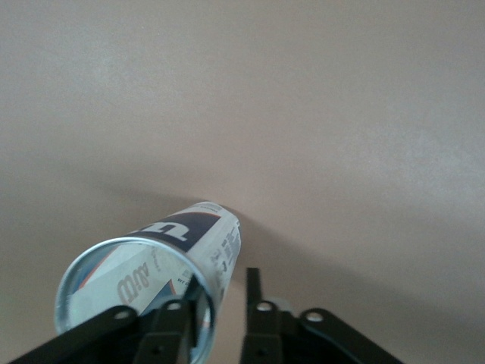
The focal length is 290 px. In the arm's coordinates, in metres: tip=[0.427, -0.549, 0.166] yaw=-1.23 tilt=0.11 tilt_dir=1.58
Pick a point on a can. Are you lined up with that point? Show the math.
Can: at (144, 267)
Going straight down, the gripper lands at: (226, 296)
Error right in the picture ≈ -0.071 m
Error up in the picture ≈ -0.002 m
Picture right, in the arm's axes = (cos(yaw), sin(yaw)) = (cos(-1.23), sin(-1.23)) = (0.334, -0.942)
Picture up, in the arm's axes = (-sin(yaw), cos(yaw)) = (0.942, 0.334)
Move = error right · picture right + error up · picture up = -0.071 · (0.334, -0.942) + (-0.002) · (0.942, 0.334) = (-0.026, 0.066) m
New position = tip + move = (0.427, -0.549) + (-0.026, 0.066) = (0.401, -0.483) m
Distance to move = √((-0.026)² + 0.066²) = 0.071 m
Lined up (within 0.02 m)? 0.071 ≥ 0.02, so no
